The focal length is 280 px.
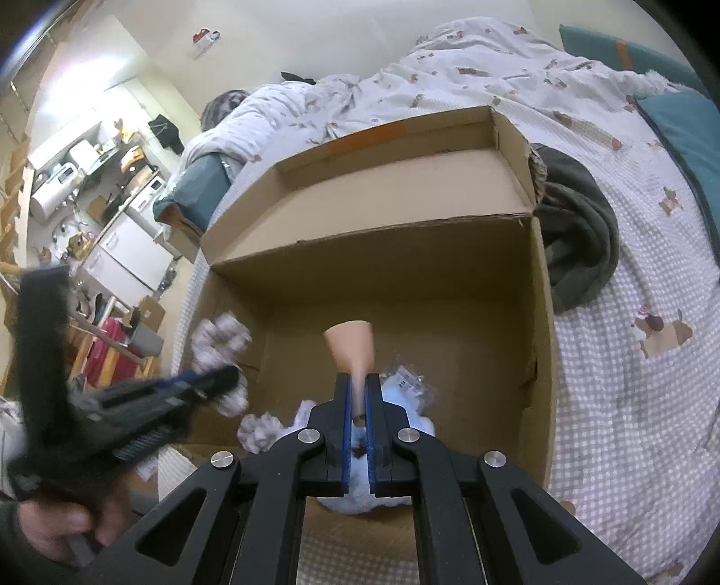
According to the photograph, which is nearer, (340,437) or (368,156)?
(340,437)

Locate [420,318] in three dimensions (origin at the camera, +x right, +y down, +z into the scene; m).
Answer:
(0.057, 0.006, 0.247)

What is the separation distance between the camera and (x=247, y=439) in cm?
24.8

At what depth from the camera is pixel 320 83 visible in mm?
970

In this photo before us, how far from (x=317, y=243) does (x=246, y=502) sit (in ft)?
0.55

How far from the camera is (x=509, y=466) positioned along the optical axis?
0.06 m

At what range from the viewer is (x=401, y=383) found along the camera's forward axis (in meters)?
0.22

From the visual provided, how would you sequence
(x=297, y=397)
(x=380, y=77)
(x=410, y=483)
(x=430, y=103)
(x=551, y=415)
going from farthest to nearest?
(x=380, y=77) > (x=430, y=103) > (x=297, y=397) > (x=551, y=415) > (x=410, y=483)

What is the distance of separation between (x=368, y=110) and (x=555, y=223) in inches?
30.52

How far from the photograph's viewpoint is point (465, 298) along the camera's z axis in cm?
23.2

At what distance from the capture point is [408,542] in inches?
4.24

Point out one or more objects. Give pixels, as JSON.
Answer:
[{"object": "checked bedspread", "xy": [630, 405]}]

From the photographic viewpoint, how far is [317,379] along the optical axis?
26.9cm

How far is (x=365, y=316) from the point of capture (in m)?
0.27

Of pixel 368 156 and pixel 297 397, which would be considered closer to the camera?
pixel 297 397

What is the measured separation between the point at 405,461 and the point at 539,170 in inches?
6.23

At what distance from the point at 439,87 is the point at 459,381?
2.808ft

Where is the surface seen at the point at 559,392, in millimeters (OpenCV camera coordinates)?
(159, 64, 169)
